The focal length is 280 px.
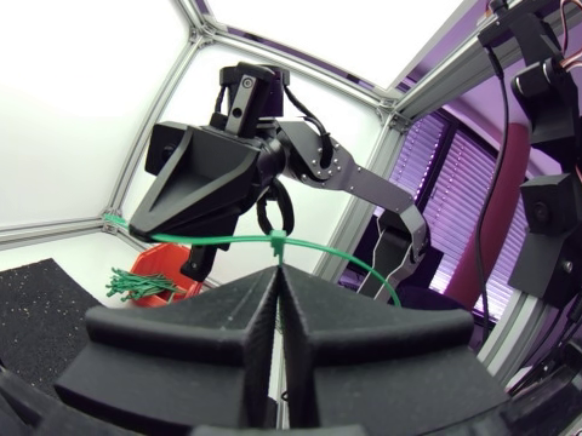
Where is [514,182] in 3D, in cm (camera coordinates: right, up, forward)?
(200.9, 27.0, 184.8)

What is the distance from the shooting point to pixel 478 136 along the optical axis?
2.363 m

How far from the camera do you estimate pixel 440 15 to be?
13.20 inches

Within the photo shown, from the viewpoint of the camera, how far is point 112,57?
1.629 feet

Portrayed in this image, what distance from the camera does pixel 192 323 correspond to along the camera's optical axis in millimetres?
44

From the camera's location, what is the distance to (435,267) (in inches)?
71.39

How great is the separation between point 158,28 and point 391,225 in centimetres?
78.9

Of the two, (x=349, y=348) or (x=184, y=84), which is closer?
(x=349, y=348)

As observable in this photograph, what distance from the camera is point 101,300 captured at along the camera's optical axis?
1.550ft

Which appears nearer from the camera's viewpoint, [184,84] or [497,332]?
[497,332]

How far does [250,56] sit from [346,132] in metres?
0.403

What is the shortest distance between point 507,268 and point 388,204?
11.004ft

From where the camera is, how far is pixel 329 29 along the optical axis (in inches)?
21.72

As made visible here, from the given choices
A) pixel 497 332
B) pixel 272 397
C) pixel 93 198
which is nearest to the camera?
pixel 497 332

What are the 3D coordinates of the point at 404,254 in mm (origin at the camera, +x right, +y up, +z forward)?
(174, -59, 396)

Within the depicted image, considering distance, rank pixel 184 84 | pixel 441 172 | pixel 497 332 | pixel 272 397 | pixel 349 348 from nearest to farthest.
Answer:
pixel 349 348, pixel 497 332, pixel 272 397, pixel 184 84, pixel 441 172

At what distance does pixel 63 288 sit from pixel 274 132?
0.528 metres

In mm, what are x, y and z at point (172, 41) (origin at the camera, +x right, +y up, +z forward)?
(-373, 557, 685)

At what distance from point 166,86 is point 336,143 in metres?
0.768

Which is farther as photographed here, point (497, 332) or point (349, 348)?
point (497, 332)

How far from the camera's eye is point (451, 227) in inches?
100.22

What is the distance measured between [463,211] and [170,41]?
115.40 inches

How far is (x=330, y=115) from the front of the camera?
80.2 centimetres
